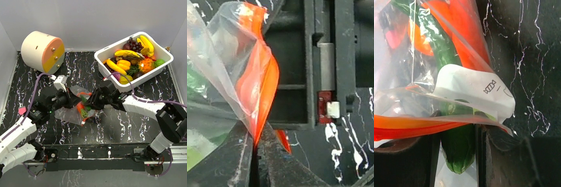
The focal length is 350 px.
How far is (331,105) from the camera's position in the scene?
0.642 ft

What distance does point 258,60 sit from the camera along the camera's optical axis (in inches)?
5.07

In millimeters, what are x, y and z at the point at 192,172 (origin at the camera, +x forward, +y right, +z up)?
(90, -23, -20)

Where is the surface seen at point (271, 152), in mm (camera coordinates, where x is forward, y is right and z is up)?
(105, -3, -18)

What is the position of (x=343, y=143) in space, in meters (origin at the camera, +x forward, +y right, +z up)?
(0.460, 0.081, -0.065)

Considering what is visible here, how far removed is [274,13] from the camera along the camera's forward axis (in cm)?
19.4

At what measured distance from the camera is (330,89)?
0.201 metres

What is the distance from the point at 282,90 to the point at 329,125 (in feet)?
0.858

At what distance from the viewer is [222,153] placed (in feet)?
0.343

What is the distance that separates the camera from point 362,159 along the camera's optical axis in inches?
18.86

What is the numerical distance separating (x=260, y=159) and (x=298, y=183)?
22mm

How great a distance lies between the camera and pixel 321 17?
0.189 meters

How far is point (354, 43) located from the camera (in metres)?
0.193

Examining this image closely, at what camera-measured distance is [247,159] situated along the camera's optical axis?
0.100 metres

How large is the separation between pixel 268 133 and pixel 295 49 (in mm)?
85
